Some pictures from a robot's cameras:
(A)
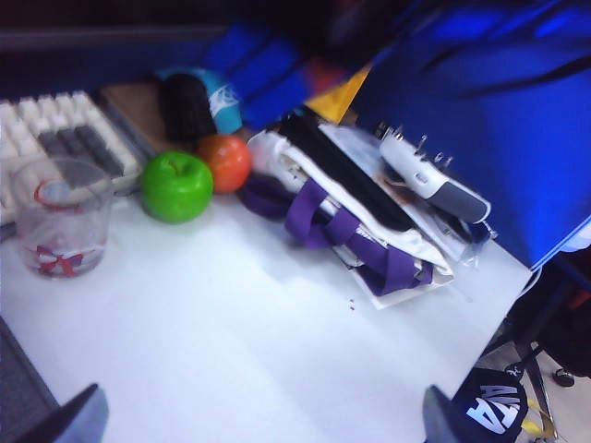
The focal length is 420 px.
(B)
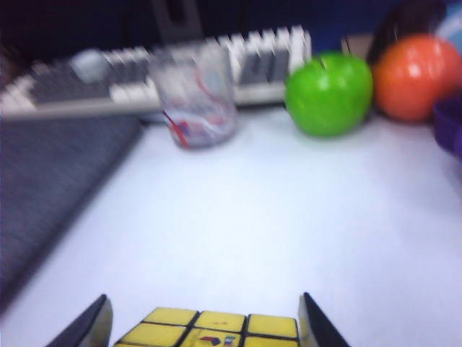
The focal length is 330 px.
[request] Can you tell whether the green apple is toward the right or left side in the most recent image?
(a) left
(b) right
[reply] b
